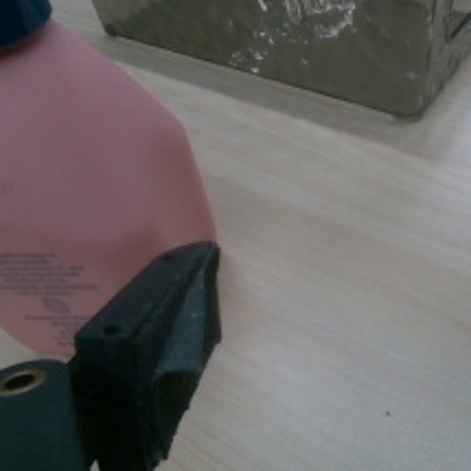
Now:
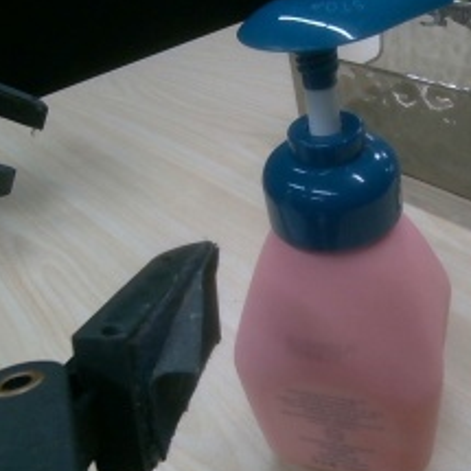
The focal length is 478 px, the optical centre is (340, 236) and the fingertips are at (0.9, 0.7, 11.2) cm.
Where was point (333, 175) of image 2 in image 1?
out of view
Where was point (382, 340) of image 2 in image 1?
[47, 175]
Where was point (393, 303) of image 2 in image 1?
[53, 130]
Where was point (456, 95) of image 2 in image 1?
out of view
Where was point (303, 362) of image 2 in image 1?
out of view
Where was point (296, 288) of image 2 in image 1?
out of view
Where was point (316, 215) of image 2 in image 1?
out of view
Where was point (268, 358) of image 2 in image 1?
out of view
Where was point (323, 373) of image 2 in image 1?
out of view
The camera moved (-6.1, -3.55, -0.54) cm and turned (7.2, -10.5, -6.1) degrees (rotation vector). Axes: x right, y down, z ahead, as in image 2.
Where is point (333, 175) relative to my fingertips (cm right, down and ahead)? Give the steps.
Match in image 1: out of view, so can't triangulate
Depth ≈ 12.1 cm
Right of the camera = (x − centre x) × depth ÷ focal length = (333 − 340) × 12.1 ÷ 478 = -0.2 cm
Down from the camera = (y − centre y) × depth ÷ focal length = (175 − 236) × 12.1 ÷ 478 = -1.5 cm
From the fingertips = (right, down, depth) − fingertips = (-0.2, -1.5, 12.1) − (0.9, 0.7, 11.2) = (-1.1, -2.2, 0.9) cm
Would the fingertips close on that exact spot? no
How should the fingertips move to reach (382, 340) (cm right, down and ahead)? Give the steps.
Match in image 1: (47, 175)
Lens distortion: small
Corrected for the turn = (47, 175) rotated by (-7.2, 10.5, 6.1) degrees = (163, 215)
Shift in x = 163 − 382 = -219 px
Pixels from centre = 163 − 340 = -177 px
Depth = (focal length × move right − pixels from centre × move ahead) ÷ shift = (478 × (-6.1) − (-177) × (-0.54)) ÷ (-219) = (-2915.8 − 95.58) ÷ (-219) = -3011.38 ÷ (-219) = 13.8 cm
Right of the camera = (x − centre x) × depth ÷ focal length = (382 − 340) × 13.8 ÷ 478 = 1.2 cm
Down from the camera = (y − centre y) × depth ÷ focal length = (340 − 236) × 13.8 ÷ 478 = 3.0 cm
From the fingertips = (right, down, depth) − fingertips = (1.2, 3.0, 13.8) − (0.9, 0.7, 11.2) = (0.3, 2.3, 2.6) cm
Would the fingertips close on that exact spot? no
